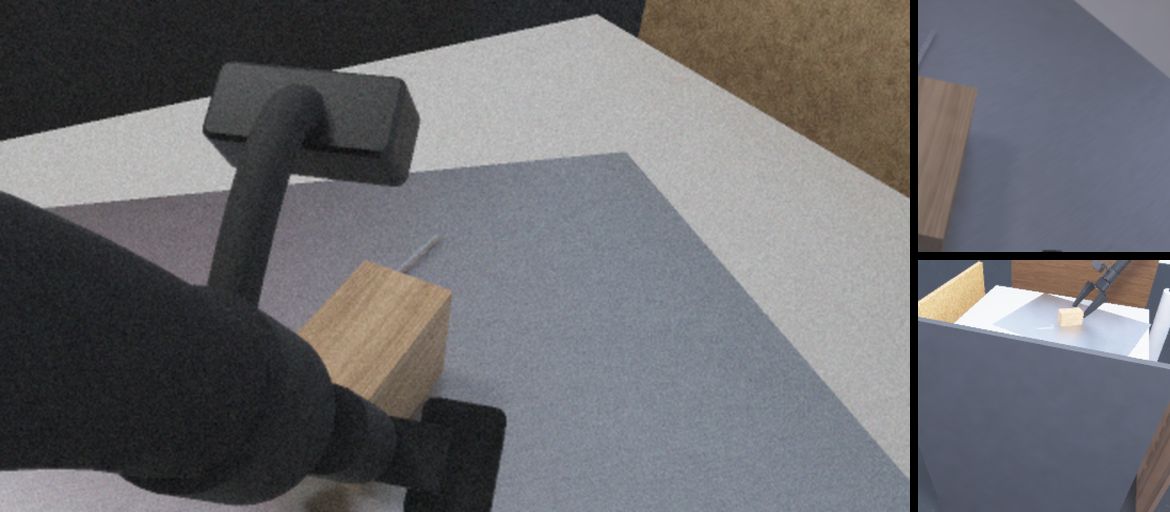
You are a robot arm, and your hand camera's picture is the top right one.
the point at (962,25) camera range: 309 mm.
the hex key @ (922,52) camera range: 269 mm.
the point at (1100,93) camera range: 302 mm.
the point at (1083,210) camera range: 232 mm.
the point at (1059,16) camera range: 354 mm.
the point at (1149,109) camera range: 306 mm.
